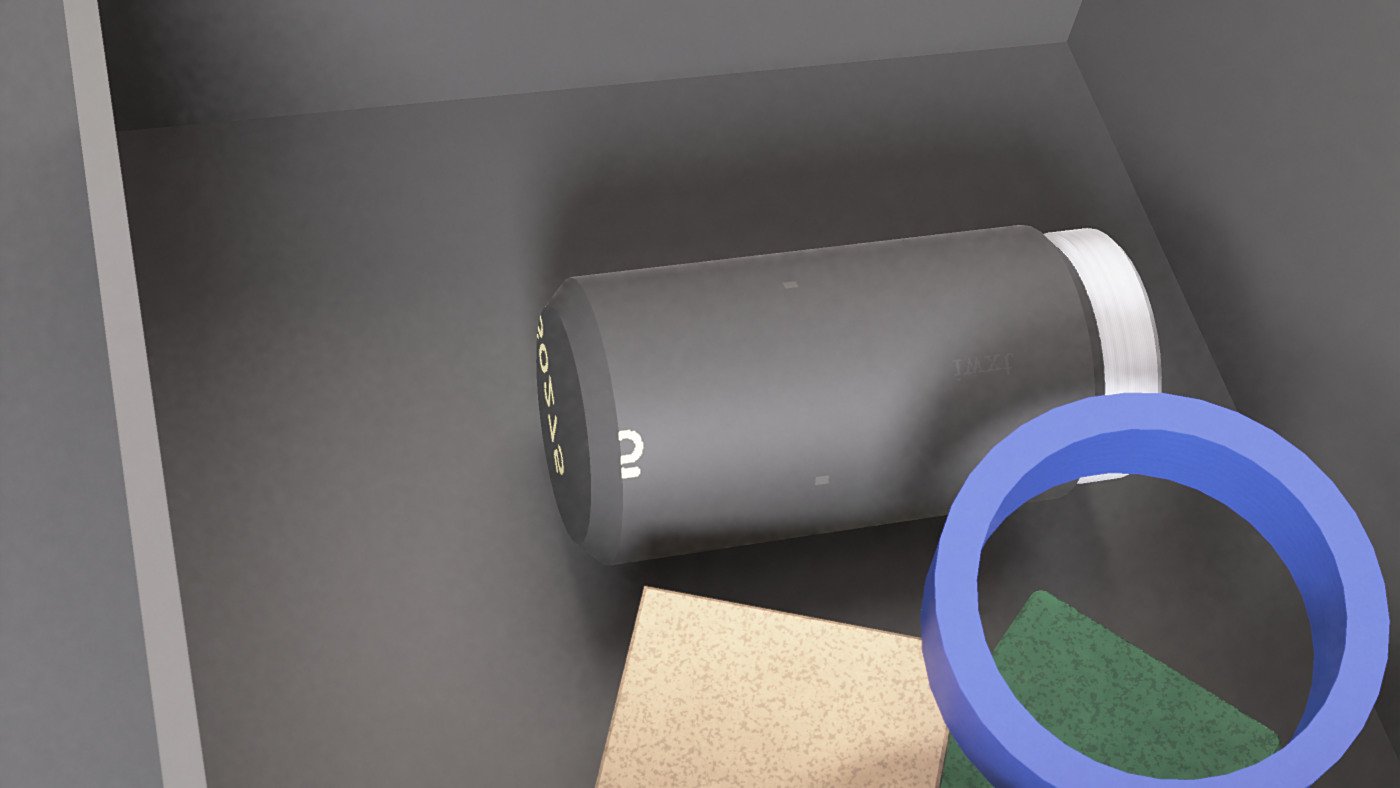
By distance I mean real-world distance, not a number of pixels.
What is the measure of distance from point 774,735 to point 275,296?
0.660 feet

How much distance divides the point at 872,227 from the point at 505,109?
0.362 feet

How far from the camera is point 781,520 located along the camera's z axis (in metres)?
0.527

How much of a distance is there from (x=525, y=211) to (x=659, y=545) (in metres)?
0.133

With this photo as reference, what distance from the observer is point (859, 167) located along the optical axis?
2.108 ft

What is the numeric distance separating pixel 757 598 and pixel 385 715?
0.318 ft

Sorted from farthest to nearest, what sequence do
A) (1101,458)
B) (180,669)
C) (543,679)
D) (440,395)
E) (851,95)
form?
1. (851,95)
2. (440,395)
3. (543,679)
4. (1101,458)
5. (180,669)

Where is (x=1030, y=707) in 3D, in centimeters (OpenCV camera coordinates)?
(7.7, 7.3, 51.6)

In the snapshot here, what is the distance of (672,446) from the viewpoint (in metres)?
0.505

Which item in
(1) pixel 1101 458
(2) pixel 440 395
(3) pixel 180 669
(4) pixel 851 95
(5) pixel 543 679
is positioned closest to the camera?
(3) pixel 180 669

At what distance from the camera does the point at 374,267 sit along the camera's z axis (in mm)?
598

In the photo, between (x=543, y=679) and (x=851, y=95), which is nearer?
(x=543, y=679)

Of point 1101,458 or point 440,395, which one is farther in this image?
point 440,395

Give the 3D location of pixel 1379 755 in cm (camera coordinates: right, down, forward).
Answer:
(16.9, 9.0, 55.2)

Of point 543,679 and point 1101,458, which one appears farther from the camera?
point 543,679

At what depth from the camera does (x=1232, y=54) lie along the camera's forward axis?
0.587 meters

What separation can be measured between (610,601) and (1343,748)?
185mm

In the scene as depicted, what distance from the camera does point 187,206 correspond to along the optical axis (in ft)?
1.973

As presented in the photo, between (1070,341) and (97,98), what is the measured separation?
0.239 meters

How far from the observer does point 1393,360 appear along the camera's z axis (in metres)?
0.531

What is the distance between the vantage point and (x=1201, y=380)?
61.3 cm

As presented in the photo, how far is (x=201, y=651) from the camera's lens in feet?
1.723

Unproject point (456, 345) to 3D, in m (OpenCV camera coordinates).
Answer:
(-0.064, -0.013, 0.587)
